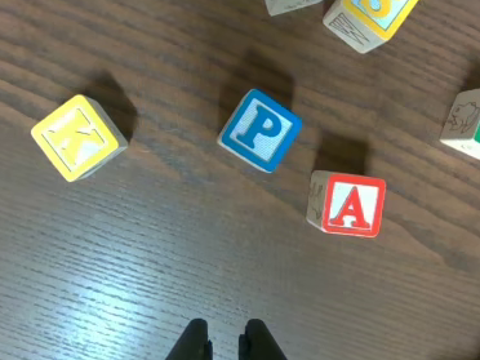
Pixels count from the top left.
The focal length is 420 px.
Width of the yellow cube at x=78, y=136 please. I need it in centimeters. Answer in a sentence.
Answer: To fit around the yellow cube at x=78, y=136, the fingers should spread 3.3 cm.
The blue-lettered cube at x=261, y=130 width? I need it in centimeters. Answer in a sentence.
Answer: Edge to edge, the blue-lettered cube at x=261, y=130 spans 3.1 cm.
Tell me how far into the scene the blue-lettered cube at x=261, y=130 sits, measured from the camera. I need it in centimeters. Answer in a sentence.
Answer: The blue-lettered cube at x=261, y=130 appears at a camera distance of 19.8 cm.
